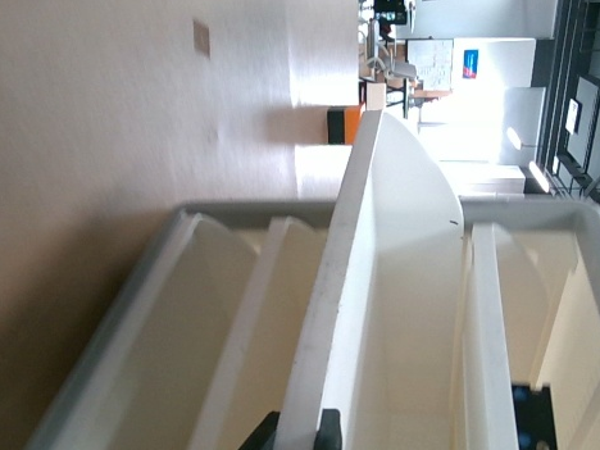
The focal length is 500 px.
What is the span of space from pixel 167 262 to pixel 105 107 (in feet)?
0.32

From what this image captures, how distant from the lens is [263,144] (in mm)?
583

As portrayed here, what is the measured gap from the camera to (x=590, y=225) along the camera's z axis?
0.977ft

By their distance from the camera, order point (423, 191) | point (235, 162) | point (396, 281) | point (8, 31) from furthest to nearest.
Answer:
point (235, 162) → point (396, 281) → point (423, 191) → point (8, 31)

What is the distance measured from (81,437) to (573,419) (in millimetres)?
274

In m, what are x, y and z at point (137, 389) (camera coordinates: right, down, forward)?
(-0.090, 0.092, 0.278)

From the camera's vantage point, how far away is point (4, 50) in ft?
0.73

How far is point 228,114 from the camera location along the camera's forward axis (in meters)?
0.48

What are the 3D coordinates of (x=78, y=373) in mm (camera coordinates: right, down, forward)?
(-116, 79, 264)

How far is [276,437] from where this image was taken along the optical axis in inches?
5.55

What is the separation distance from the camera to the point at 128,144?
12.38 inches

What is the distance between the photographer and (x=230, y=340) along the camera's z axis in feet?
0.87

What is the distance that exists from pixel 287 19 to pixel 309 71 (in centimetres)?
14.7

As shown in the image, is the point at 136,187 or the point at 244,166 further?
the point at 244,166

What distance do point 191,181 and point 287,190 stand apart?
299 millimetres

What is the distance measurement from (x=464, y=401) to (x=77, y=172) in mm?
234

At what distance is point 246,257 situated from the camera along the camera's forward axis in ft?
1.19

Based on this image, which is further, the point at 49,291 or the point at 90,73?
the point at 90,73

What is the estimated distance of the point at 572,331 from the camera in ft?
0.99

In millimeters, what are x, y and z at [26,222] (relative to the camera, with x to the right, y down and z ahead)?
(-125, -1, 234)

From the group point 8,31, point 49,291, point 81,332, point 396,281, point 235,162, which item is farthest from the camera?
point 235,162

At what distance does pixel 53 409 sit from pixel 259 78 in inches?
16.18

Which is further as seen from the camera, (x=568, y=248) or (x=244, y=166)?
(x=244, y=166)
